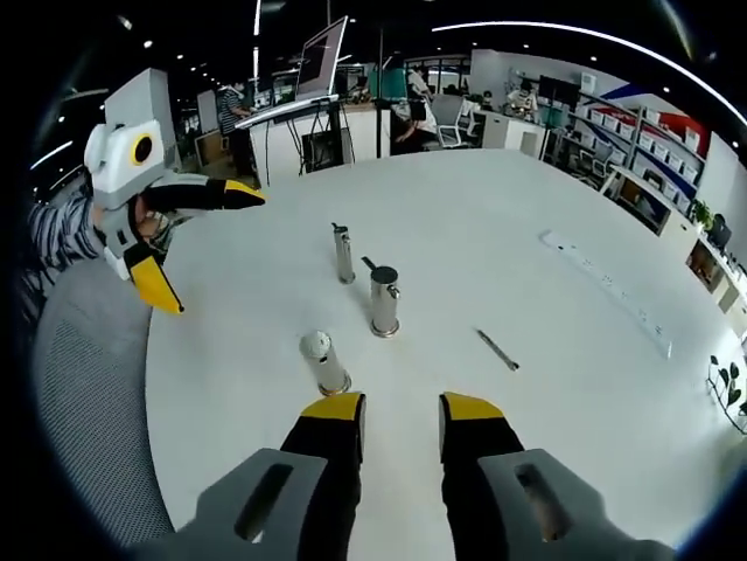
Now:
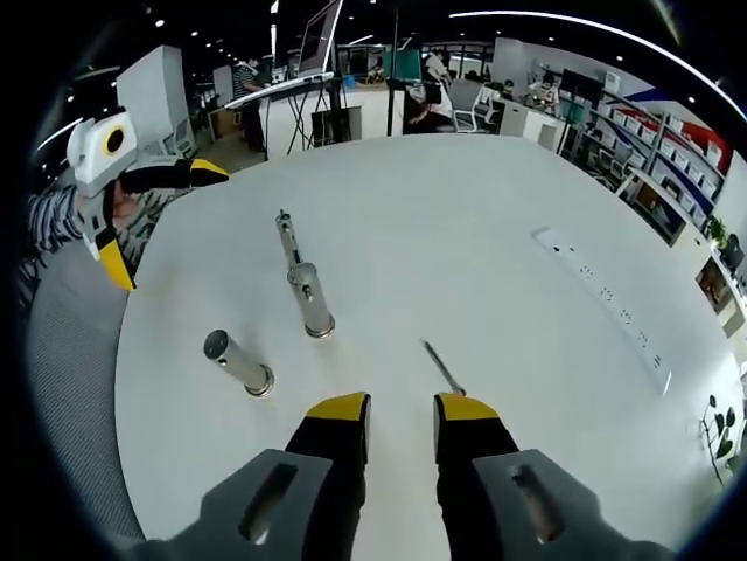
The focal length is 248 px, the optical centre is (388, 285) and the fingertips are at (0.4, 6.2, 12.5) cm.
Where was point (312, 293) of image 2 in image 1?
[395, 293]
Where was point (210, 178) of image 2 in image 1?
[244, 200]
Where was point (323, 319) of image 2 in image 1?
[391, 319]
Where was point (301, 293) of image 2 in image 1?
[384, 293]
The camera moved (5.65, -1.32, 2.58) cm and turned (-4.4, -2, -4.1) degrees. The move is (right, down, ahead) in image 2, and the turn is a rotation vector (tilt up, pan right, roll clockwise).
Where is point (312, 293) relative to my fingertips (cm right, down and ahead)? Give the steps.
In image 1: (395, 293)
Lens distortion: small
Without the rotation = (395, 293) rotated by (4.4, 2, 4.1) degrees = (404, 275)
Parallax in x = 404 − 312 = 92 px
Pixels from centre = 404 − 388 = 16 px
Depth = (focal length × move right − pixels from centre × move ahead) / parallax = (248 × 5.65 − 16 × 2.58) / 92 = (1401.2 − 41.28) / 92 = 1359.92 / 92 = 14.8 cm
Right of the camera ≈ -4.7 cm
Down from the camera ≈ 0.5 cm
From the fingertips = (right, down, depth) − fingertips = (-4.7, 0.5, 14.8) − (0.4, 6.2, 12.5) = (-5.1, -5.7, 2.3) cm
Between the fingers? no
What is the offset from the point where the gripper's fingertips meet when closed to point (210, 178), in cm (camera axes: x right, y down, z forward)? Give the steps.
In image 1: (244, 200)
Lens distortion: too large to triangulate
Depth ≈ 18.7 cm
Right of the camera ≈ -18.2 cm
Down from the camera ≈ -11.0 cm
From the fingertips = (right, down, depth) − fingertips = (-18.2, -11.0, 18.7) − (0.4, 6.2, 12.5) = (-18.6, -17.2, 6.2) cm
Between the fingers? no
